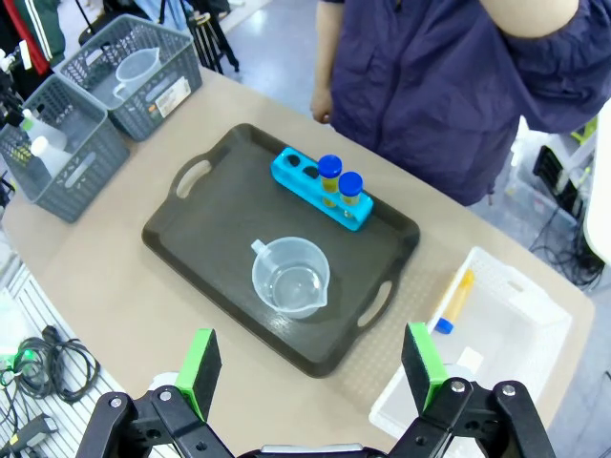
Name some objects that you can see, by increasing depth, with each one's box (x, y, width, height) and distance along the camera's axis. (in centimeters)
- yellow tube: [435, 269, 39, 65]; 46.7 cm
- white plastic basket: [369, 247, 203, 210]; 48.4 cm
- yellow tube: [342, 195, 18, 11]; 50.1 cm
- yellow tube: [321, 176, 18, 31]; 51.0 cm
- clear measuring cup: [251, 237, 79, 82]; 53.2 cm
- white plastic bottle: [31, 136, 41, 41]; 53.7 cm
- blue tube rack: [270, 147, 103, 84]; 53.8 cm
- gray plastic basket: [0, 75, 129, 147]; 55.1 cm
- white plastic bottle: [21, 109, 46, 41]; 55.2 cm
- dark brown tray: [142, 124, 277, 253]; 59.1 cm
- clear measuring cup: [113, 48, 48, 52]; 62.6 cm
- gray plastic basket: [59, 14, 142, 127]; 68.1 cm
- black tripod: [159, 0, 80, 74]; 141.1 cm

